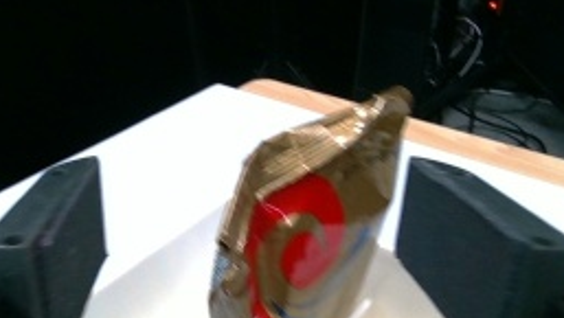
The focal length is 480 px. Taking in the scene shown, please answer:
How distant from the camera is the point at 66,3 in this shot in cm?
102.4

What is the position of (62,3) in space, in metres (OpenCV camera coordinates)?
(-0.492, -0.352, 1.016)

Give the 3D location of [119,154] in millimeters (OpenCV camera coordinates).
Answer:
(-176, -5, 496)

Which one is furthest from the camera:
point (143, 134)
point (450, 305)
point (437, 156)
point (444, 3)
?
point (444, 3)

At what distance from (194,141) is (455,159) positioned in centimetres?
25.6

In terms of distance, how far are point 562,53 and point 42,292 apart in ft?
5.970

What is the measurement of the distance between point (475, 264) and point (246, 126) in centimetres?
45.1

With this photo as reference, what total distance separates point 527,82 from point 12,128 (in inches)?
70.05

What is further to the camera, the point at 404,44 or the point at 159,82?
the point at 404,44

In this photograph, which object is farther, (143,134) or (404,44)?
(404,44)

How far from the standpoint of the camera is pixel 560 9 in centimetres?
162.3

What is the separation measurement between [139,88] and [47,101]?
0.257 meters

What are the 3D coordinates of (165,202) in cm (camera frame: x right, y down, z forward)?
(-10.6, 4.0, 42.0)

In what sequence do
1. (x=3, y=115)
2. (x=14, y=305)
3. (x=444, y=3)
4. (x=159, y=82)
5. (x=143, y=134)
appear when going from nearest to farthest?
1. (x=14, y=305)
2. (x=143, y=134)
3. (x=3, y=115)
4. (x=159, y=82)
5. (x=444, y=3)

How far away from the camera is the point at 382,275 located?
23.6 centimetres

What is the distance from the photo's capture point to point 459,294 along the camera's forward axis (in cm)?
9.1

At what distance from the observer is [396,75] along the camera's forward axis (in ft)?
5.167

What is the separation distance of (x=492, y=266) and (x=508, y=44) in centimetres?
200.6

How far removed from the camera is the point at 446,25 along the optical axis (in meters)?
1.751

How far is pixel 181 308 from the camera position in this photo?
251 millimetres

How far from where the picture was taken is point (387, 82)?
1560 mm

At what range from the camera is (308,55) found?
5.111 ft

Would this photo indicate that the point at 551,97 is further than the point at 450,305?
Yes
